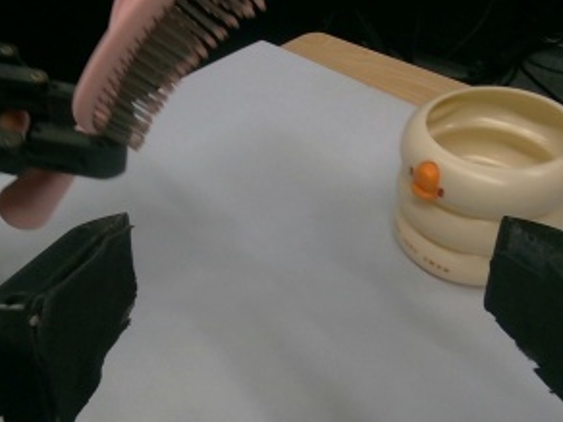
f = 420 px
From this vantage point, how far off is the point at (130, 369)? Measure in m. 0.270 metres
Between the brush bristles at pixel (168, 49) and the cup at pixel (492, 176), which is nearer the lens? the brush bristles
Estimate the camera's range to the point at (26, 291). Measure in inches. 2.4 inches
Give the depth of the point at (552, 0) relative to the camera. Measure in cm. 156.4 centimetres
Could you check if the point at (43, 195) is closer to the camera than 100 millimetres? no
